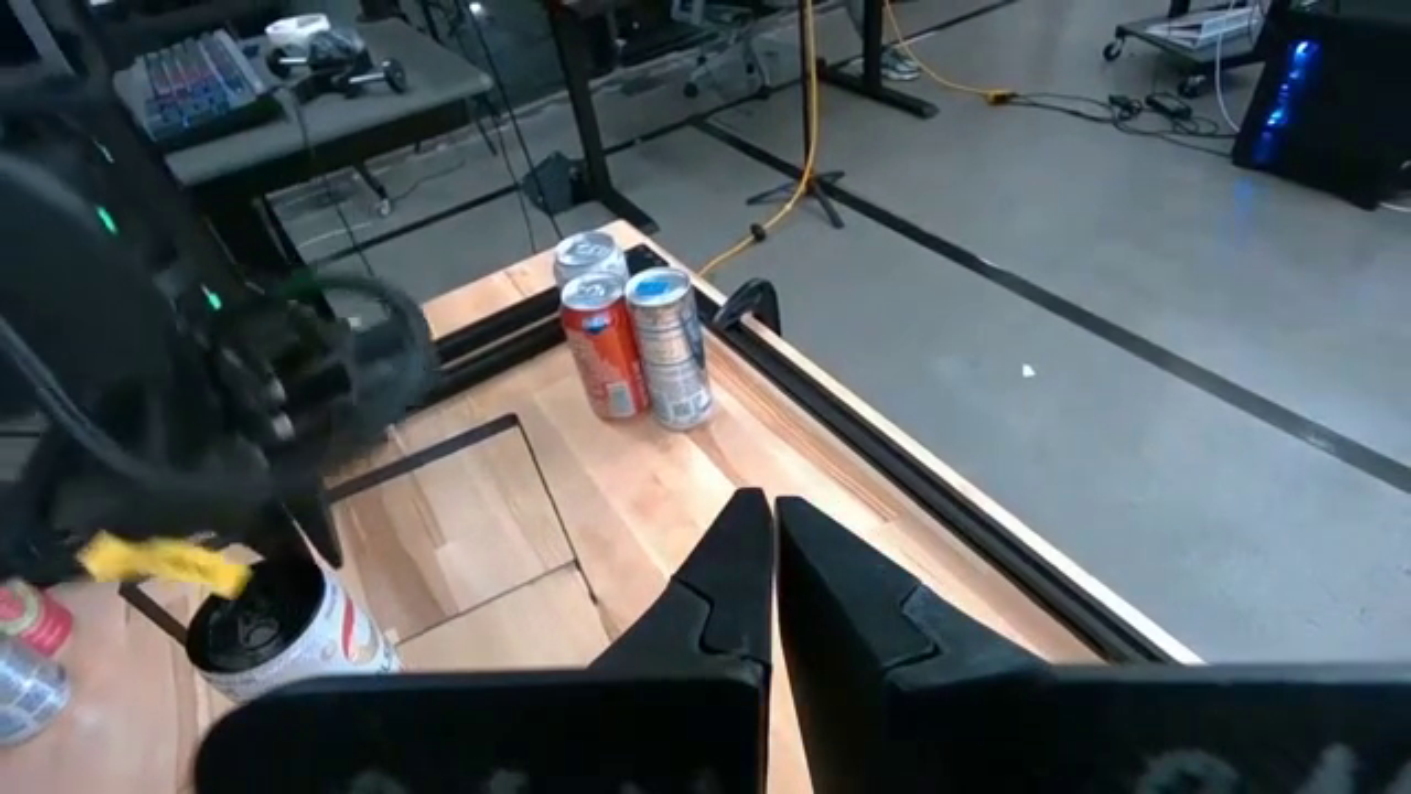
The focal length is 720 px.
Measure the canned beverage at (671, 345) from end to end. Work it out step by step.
True span ≈ 14.2 cm
Endpoints: (654, 267), (689, 427)
Apparent span = √((689 - 654)² + (427 - 267)²) = 164 px
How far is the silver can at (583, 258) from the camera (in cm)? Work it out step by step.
True span ≈ 6.0 cm
Endpoints: (555, 261), (623, 254)
Apparent span = √((623 - 555)² + (261 - 254)²) = 68 px
Distance = focal length × true span / apparent span = 720 × 6.0 / 68 = 63.5 cm
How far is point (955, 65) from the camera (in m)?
3.535
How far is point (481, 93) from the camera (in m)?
0.979
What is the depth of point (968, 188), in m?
2.615
